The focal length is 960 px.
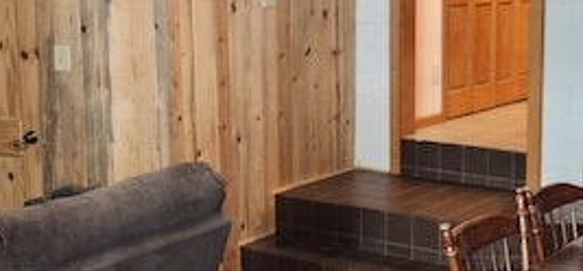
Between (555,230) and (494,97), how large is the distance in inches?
122

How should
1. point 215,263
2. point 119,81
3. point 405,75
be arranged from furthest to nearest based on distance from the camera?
point 405,75 > point 119,81 > point 215,263

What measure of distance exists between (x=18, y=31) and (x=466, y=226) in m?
2.56

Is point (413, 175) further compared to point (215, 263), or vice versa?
point (413, 175)

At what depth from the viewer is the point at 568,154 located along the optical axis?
4531 millimetres

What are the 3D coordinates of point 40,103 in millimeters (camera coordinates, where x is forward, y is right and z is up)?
(4335, -1102, 143)

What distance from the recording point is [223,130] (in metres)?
4.51

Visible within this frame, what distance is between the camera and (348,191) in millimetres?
4822

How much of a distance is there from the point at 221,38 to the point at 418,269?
1.38 meters

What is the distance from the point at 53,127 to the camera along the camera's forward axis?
4335 mm

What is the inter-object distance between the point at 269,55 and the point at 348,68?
65 centimetres

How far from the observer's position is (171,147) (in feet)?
14.1

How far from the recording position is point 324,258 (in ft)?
14.5

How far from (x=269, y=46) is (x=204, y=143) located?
618 millimetres

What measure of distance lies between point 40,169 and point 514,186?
228 centimetres

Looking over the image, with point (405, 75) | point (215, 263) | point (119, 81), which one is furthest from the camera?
point (405, 75)

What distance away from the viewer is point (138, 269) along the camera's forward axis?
2333 millimetres

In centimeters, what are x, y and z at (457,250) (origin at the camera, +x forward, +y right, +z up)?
(228, 40, -27)

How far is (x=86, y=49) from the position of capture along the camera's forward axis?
420cm

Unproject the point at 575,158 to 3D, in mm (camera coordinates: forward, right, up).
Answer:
(4514, 1366, -112)

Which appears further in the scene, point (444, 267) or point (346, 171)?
point (346, 171)

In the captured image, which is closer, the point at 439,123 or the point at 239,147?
the point at 239,147

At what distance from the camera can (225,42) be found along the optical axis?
4465 mm
